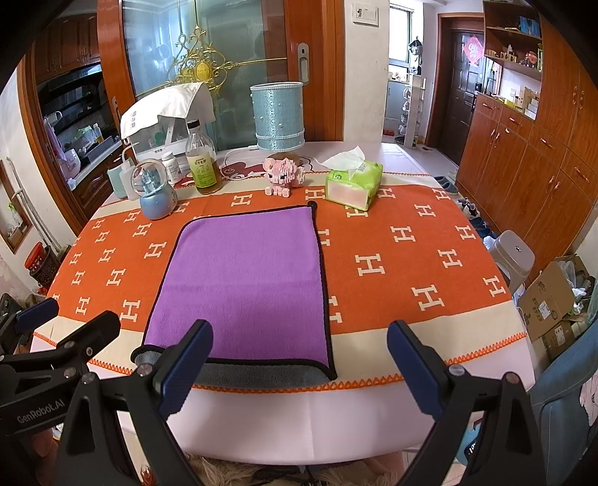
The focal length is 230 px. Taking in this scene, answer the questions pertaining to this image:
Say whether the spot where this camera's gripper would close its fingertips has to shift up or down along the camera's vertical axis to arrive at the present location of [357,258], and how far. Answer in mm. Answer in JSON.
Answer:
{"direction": "up", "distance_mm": 33}

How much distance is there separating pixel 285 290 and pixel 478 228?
1.891 meters

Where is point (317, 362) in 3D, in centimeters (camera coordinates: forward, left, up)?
(25.0, -2.1, -12.5)

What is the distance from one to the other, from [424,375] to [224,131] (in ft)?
3.101

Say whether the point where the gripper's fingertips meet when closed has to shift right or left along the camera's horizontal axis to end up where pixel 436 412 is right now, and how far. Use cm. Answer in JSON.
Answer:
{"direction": "right", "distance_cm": 4.6}

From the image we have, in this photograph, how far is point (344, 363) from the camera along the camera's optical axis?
27.3 cm

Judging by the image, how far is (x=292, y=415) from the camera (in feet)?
0.755

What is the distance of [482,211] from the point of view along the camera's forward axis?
1.521 meters

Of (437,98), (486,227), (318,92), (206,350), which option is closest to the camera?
(206,350)

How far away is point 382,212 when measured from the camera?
47.2 cm

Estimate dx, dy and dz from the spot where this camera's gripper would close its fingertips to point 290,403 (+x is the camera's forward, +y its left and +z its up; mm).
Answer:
(112, 12, -145)

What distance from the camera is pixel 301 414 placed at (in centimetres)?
23.1

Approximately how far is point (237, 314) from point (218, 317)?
0.032 meters

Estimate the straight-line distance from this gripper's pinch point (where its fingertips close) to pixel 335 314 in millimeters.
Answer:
205

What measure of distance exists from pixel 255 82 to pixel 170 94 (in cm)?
30.5

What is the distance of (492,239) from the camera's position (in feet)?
4.173

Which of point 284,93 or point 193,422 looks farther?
point 284,93

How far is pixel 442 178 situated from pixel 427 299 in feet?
7.264

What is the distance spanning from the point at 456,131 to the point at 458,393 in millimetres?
3303

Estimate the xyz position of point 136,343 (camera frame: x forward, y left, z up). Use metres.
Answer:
(0.287, 0.271, -0.142)

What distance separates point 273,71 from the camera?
0.601m

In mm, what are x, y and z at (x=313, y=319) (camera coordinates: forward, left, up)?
(315, -20, -88)

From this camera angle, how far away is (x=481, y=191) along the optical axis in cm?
149.8

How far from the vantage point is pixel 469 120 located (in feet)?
5.935

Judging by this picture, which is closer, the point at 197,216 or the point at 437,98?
the point at 197,216

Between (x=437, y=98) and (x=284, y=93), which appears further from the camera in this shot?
(x=437, y=98)

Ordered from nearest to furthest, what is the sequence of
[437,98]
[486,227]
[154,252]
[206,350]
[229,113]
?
[206,350], [154,252], [229,113], [486,227], [437,98]
